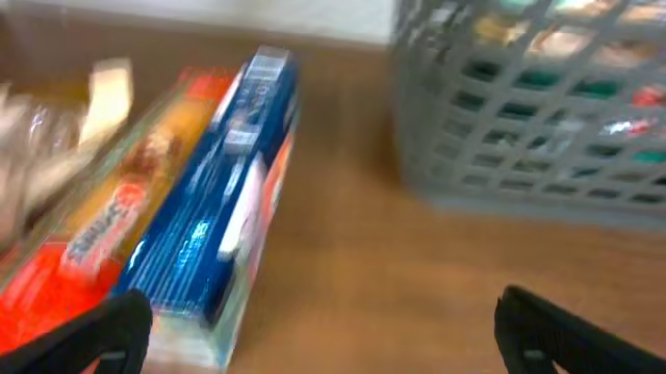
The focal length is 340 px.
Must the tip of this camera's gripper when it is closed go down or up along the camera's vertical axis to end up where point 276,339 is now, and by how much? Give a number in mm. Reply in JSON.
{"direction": "down", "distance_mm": 64}

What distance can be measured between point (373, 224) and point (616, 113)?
180 mm

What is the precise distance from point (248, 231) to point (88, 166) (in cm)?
19.3

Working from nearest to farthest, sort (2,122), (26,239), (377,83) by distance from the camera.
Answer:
(26,239), (2,122), (377,83)

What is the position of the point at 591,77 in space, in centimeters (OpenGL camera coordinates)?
(14.4, 6.2, -18.7)

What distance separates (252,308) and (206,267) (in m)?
0.07

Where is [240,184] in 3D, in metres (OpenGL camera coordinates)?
(-0.058, 0.002, -0.207)

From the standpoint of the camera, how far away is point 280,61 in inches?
12.62

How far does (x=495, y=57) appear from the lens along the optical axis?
7.38 inches

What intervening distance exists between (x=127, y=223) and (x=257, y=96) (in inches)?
5.37

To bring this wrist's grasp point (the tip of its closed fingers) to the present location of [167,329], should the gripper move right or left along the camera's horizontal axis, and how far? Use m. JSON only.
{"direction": "left", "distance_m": 0.084}

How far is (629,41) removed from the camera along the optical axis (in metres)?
0.18

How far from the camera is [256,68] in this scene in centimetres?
30.9

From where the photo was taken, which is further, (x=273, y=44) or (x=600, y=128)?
(x=273, y=44)

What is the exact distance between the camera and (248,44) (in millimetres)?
516

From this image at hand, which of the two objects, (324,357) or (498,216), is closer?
(324,357)

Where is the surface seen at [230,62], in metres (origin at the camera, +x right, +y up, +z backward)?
(-0.146, 0.175, -0.471)

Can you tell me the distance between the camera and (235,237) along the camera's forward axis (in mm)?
186

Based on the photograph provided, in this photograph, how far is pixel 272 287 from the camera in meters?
0.24

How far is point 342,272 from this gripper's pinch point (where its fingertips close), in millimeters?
162

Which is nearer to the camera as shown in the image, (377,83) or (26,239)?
(26,239)

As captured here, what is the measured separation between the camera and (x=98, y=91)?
1.044ft

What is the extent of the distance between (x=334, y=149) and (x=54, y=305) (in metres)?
0.25

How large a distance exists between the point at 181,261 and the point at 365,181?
195 mm

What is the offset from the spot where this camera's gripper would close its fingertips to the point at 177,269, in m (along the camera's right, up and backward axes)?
(-0.077, -0.007, -0.071)

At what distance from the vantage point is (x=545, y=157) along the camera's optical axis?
23.8cm

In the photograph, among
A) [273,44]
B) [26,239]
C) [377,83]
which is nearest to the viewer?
[26,239]
